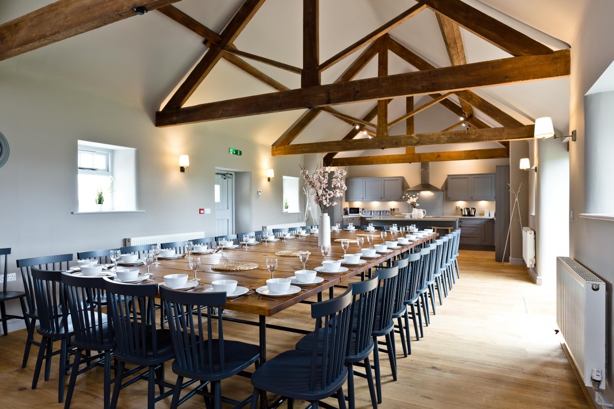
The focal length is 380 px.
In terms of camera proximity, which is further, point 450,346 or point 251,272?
point 450,346

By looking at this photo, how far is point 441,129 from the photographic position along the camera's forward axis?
35.9ft

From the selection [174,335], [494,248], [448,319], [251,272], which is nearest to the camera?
[174,335]

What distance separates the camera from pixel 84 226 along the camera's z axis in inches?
187

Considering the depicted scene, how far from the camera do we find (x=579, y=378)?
275 cm

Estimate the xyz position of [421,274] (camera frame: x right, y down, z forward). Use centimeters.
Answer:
(111, 68, 373)

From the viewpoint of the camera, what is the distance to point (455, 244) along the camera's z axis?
5.69 metres

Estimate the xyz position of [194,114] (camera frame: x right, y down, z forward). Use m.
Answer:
(-1.61, -1.29, 5.52)

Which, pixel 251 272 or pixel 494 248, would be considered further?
pixel 494 248

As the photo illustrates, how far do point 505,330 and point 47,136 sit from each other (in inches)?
210

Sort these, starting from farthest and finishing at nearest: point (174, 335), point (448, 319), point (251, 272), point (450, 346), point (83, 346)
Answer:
point (448, 319) → point (450, 346) → point (251, 272) → point (83, 346) → point (174, 335)

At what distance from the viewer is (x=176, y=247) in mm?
4430

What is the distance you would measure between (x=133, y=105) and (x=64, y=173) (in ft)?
4.73

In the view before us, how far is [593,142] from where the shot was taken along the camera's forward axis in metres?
2.67

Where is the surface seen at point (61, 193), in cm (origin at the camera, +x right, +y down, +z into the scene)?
(-287, -13, 449)

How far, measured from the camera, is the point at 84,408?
2.43m

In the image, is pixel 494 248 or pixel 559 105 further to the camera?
pixel 494 248

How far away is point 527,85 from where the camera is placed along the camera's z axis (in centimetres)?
502

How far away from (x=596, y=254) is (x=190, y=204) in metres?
5.44

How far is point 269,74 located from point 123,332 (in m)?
5.60

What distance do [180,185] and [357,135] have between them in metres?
7.01

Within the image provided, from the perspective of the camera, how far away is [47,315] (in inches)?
101

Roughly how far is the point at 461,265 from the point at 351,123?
489 centimetres
